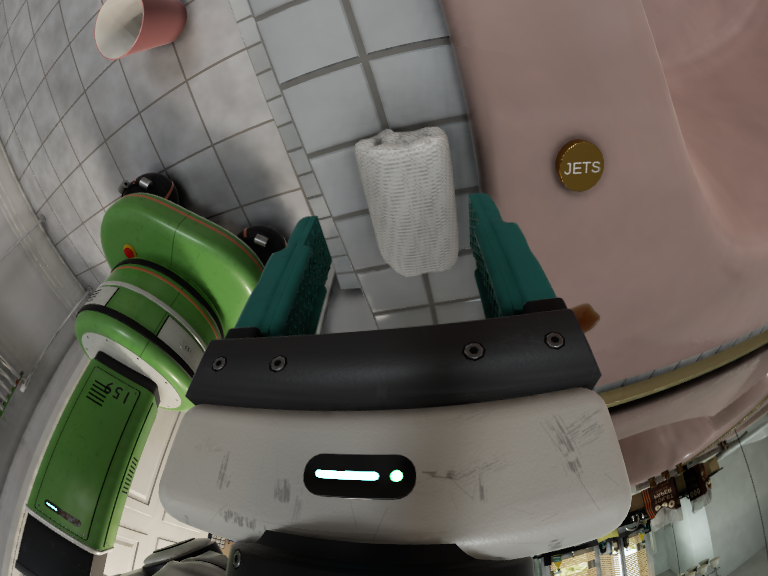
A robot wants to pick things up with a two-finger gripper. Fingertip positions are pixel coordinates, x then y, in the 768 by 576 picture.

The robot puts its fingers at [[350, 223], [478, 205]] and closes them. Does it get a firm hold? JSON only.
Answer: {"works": true}

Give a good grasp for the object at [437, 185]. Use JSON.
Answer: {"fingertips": [[355, 206], [467, 188]]}

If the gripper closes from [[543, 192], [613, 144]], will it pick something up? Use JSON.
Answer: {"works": true}

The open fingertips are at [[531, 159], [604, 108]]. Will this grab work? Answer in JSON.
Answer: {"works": false, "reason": "slips"}

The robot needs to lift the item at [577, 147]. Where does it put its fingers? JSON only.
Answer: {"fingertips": [[555, 197], [599, 130]]}

